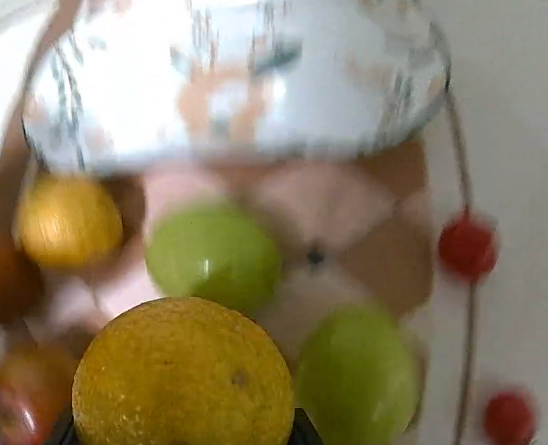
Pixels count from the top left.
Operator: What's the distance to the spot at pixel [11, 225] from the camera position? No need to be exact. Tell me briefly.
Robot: 24 centimeters, roughly.
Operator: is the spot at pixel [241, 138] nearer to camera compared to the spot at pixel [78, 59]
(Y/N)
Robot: Y.
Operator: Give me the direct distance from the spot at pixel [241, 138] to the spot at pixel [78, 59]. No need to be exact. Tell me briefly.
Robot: I get 16 centimeters.
